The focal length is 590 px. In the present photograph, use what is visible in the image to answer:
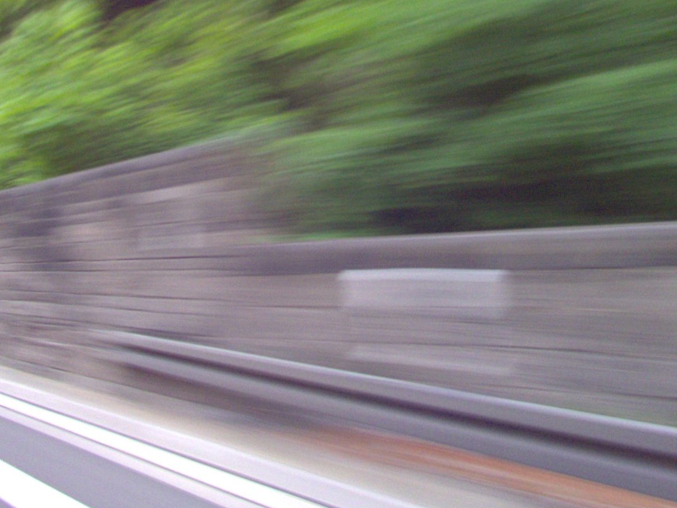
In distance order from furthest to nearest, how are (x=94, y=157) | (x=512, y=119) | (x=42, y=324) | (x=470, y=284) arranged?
(x=94, y=157)
(x=42, y=324)
(x=512, y=119)
(x=470, y=284)

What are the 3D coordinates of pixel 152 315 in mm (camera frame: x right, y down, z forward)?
(-1857, 593, 5788)

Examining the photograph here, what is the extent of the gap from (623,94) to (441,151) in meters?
1.62

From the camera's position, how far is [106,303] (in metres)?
6.35

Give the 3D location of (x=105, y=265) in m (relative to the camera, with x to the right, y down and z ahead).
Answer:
(-2.59, 0.13, 6.41)

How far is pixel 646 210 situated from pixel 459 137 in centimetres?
263

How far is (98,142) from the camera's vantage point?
1157 cm

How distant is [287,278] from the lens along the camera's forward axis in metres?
4.90

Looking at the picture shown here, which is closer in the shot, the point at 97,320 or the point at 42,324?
the point at 97,320

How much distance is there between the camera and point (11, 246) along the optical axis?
8010 millimetres

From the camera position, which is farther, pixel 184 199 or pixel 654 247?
pixel 184 199

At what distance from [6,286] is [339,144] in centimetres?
517

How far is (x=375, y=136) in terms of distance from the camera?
6649 mm

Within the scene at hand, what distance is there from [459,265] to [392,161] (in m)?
3.65

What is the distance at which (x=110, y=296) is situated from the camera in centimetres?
630

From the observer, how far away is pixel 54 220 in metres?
7.31

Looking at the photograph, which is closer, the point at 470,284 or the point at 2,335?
the point at 470,284

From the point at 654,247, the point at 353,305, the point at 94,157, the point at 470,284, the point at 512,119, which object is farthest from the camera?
the point at 94,157

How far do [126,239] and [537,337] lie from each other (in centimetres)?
423

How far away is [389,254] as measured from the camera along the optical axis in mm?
4542

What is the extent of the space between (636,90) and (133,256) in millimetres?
4845

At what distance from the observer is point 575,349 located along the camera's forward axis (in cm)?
403

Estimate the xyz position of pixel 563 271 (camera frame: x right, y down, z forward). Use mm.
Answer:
(1485, 112, 4067)
